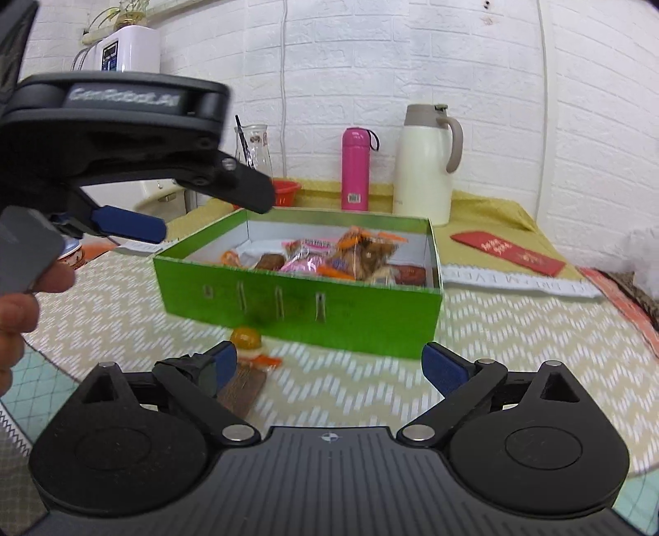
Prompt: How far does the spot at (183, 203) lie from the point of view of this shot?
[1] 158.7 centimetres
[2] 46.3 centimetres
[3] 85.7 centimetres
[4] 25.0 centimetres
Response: 3

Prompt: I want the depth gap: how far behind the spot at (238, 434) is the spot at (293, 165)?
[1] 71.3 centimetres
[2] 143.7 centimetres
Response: 1

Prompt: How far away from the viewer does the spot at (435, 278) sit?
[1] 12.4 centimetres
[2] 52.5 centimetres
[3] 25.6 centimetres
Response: 3

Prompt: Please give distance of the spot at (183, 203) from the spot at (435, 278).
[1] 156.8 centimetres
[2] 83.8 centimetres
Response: 2

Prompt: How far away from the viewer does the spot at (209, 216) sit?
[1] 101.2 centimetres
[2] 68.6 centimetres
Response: 2

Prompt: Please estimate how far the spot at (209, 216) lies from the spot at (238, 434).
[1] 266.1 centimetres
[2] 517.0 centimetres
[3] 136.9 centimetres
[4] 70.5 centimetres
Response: 4

